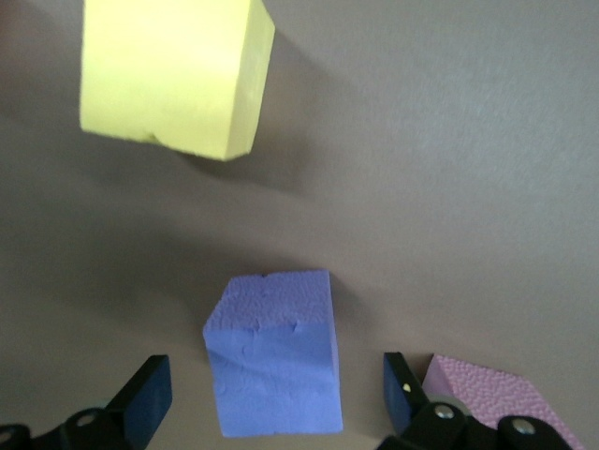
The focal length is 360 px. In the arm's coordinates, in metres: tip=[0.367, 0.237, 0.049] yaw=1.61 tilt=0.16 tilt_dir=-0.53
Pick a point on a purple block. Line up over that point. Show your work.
Purple block: at (273, 361)
Spot straight below the gripper: (277, 358)
Error right in the image ≈ -0.001 m
Error up in the image ≈ 0.006 m
Image right, in the arm's axes = (cos(yaw), sin(yaw)) = (cos(1.61), sin(1.61)) = (-0.039, 0.999)
Image up, in the arm's axes = (-sin(yaw), cos(yaw)) = (-0.999, -0.039)
Move = error right × image right + error up × image up = -0.001 × (-0.039, 0.999) + 0.006 × (-0.999, -0.039) = (-0.006, -0.001) m
Target = tip + move = (0.367, 0.237) + (-0.006, -0.001) = (0.361, 0.236) m
Distance to move = √((-0.006)² + (-0.001)²) = 0.006 m
Already lined up (within 0.02 m)? 0.006 < 0.02, so yes
